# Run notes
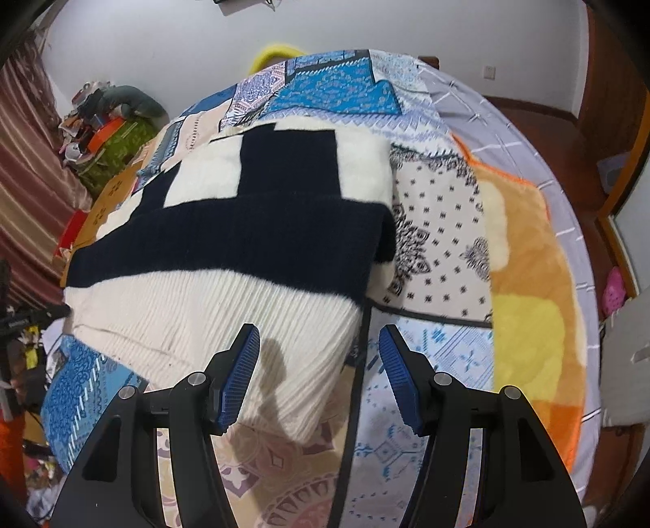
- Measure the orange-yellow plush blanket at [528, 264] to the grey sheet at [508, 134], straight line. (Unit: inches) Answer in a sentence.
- In the real scene, the orange-yellow plush blanket at [528, 264] and the grey sheet at [508, 134] are separated by 10.3 inches, point to point.
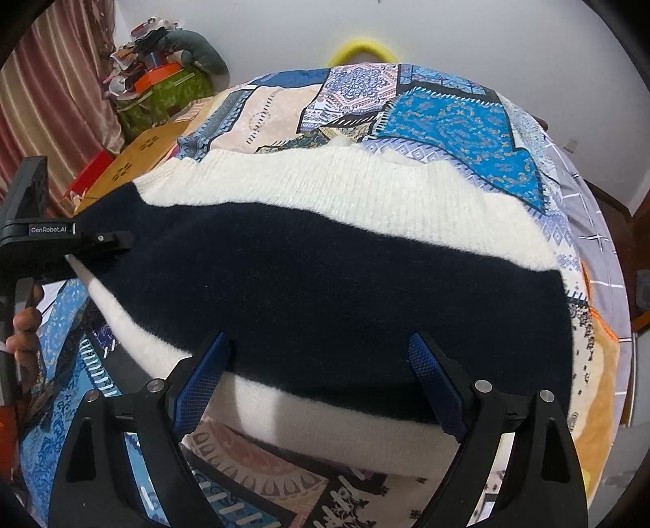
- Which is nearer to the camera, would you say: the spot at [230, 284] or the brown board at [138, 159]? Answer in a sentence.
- Comparing the spot at [230, 284] and the brown board at [138, 159], the smaller distance from the camera belongs to the spot at [230, 284].
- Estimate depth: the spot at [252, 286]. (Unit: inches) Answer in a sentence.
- Seen from the camera, the spot at [252, 286] lies at a depth of 4.7 inches.
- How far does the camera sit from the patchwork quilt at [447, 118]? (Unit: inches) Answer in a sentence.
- In camera coordinates, the patchwork quilt at [447, 118] has a depth of 13.1 inches.
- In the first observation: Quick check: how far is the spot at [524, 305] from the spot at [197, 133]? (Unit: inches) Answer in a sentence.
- The direct distance between the spot at [524, 305] and the spot at [197, 133] works out to 30.1 inches.
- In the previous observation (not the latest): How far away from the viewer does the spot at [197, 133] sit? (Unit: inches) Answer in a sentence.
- The distance from the camera to the spot at [197, 133] is 21.8 inches.
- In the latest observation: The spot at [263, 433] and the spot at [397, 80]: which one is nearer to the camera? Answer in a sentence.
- Of the spot at [397, 80] and the spot at [263, 433], the one nearer the lens is the spot at [263, 433].
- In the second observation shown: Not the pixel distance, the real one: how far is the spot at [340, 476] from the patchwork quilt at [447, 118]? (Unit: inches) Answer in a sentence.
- The segment joining the spot at [340, 476] and the patchwork quilt at [447, 118] has a length of 19.2 inches.
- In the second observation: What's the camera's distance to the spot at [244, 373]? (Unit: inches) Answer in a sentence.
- As far as I can tell, the spot at [244, 373] is 3.9 inches from the camera.
